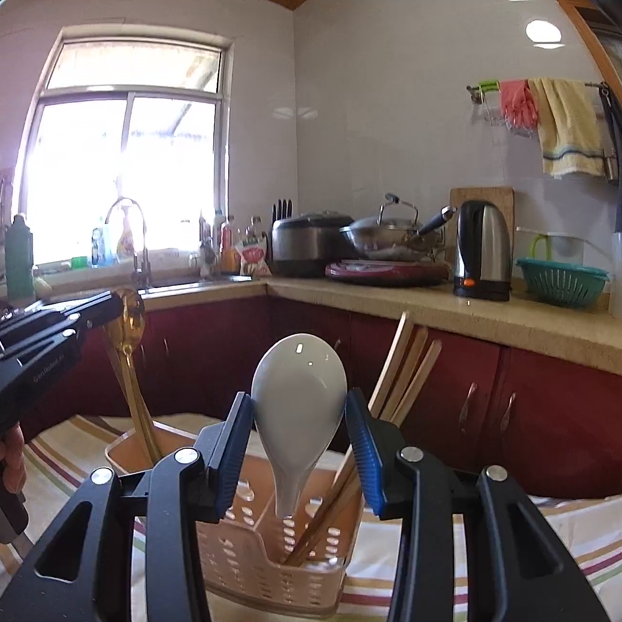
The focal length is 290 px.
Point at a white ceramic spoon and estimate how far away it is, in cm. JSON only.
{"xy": [299, 381], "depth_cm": 11.5}
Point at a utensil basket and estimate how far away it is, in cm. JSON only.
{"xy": [243, 551], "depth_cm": 14.0}
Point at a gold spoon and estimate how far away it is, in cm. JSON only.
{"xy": [123, 331], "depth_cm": 20.5}
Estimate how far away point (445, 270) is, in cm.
84.6
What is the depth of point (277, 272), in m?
1.157
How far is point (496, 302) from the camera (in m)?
0.543
